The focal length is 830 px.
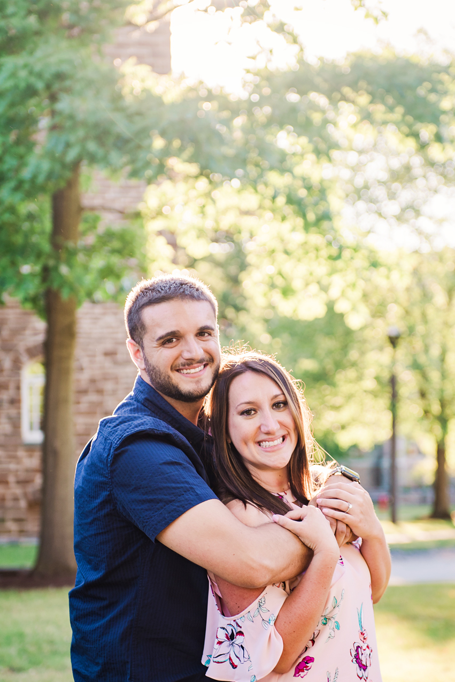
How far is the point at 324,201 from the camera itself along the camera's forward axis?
1092 cm

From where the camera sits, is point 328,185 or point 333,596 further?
point 328,185

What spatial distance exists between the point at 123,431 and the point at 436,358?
2354 cm

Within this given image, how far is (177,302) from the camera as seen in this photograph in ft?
8.70

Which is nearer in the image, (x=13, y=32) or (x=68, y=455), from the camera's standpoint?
(x=13, y=32)

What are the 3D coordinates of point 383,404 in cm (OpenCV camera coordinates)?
(496, 202, 2604)

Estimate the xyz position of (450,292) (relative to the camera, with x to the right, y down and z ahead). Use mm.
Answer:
(6801, -1470, 25121)

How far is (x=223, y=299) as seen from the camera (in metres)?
21.9

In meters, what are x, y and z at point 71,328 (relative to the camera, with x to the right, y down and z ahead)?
(-2.36, -0.18, 12.66)

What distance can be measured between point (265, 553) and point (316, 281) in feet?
36.7

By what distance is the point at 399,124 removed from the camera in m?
11.3

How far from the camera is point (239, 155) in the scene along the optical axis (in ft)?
33.3

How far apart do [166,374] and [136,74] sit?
9.94m

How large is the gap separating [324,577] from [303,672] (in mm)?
306

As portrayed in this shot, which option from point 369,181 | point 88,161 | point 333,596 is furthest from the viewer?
point 369,181

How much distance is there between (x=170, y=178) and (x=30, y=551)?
29.2 feet

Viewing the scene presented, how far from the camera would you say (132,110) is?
33.0 feet

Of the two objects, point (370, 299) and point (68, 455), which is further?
point (370, 299)

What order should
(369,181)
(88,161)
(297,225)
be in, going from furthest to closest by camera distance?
(369,181), (297,225), (88,161)

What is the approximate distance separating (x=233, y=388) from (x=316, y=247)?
377 inches

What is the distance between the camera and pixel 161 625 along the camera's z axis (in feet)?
7.51

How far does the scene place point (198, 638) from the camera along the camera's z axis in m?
2.35

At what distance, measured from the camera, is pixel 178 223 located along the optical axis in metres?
13.9
